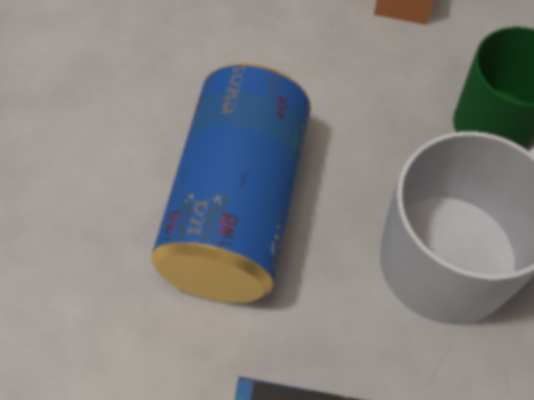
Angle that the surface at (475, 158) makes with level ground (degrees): 89
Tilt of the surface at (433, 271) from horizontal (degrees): 90
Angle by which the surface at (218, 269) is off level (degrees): 90
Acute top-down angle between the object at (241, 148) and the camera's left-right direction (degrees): 78
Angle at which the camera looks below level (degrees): 62
